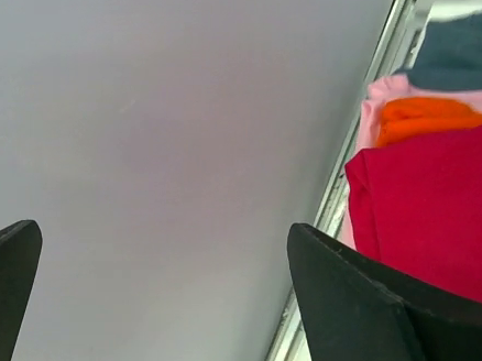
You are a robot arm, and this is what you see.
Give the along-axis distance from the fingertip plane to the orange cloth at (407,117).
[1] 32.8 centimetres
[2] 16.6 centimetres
2
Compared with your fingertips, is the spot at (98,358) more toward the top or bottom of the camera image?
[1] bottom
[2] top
1
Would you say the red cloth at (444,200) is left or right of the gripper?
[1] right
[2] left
1
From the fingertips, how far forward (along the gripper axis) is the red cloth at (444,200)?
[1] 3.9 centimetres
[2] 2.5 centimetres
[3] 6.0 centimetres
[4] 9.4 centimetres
4
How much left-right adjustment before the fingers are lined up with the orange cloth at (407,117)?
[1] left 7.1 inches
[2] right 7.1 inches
2
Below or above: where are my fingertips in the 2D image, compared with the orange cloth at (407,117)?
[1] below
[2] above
1
